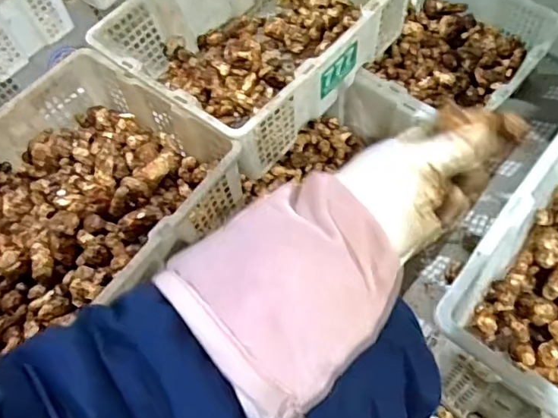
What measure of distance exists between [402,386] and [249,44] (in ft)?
2.30

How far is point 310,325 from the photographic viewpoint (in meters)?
0.30

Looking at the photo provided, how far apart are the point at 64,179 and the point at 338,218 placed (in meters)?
0.57

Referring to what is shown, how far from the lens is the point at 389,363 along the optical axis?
1.320 feet

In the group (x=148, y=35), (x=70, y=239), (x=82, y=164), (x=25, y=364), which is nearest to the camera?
(x=25, y=364)

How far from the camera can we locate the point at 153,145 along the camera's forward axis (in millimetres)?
810

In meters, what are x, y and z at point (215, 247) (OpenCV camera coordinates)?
(-0.038, 0.023, 0.323)

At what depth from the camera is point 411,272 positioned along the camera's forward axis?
0.92 m

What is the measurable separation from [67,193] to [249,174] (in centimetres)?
26.6

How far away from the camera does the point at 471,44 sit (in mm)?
1031

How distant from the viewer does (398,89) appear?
91.2 cm

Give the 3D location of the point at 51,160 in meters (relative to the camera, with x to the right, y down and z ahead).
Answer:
(-0.337, -0.075, 0.791)

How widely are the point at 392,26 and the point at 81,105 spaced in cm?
57.9

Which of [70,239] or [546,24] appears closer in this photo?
[70,239]

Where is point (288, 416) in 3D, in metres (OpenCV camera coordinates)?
(0.007, 0.119, 0.310)

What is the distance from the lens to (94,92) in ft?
2.90

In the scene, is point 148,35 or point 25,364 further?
point 148,35

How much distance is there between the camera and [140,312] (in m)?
0.31

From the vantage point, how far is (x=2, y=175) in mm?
785

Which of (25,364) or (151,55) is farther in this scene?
(151,55)

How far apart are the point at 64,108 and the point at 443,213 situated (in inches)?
28.10

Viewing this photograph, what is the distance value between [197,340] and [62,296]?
460 mm

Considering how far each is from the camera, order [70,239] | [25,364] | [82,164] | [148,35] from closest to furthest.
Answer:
[25,364]
[70,239]
[82,164]
[148,35]
